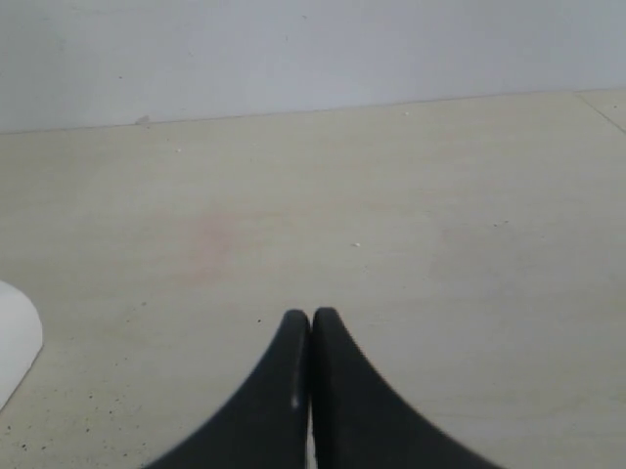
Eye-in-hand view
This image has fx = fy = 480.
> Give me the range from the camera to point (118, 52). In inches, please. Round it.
24 in.
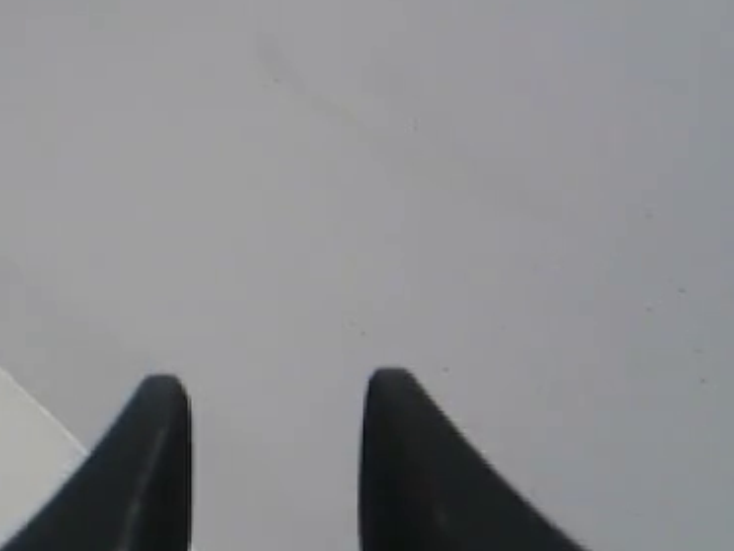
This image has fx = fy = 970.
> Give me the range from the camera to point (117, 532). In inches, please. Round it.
3 in.
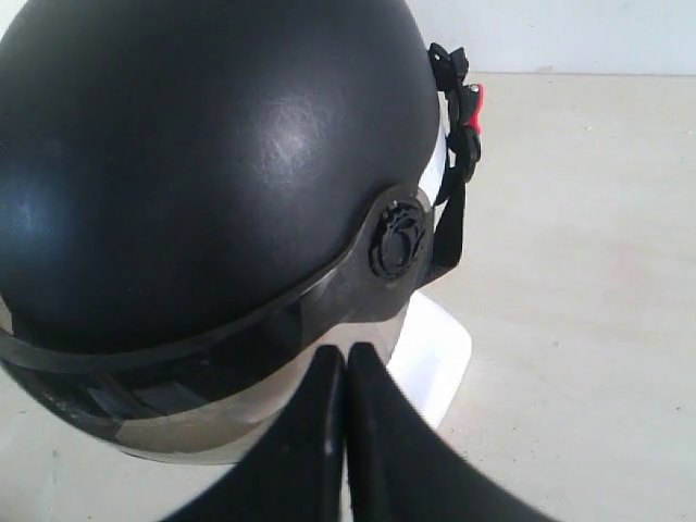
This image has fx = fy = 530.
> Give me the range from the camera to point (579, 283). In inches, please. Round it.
20 in.
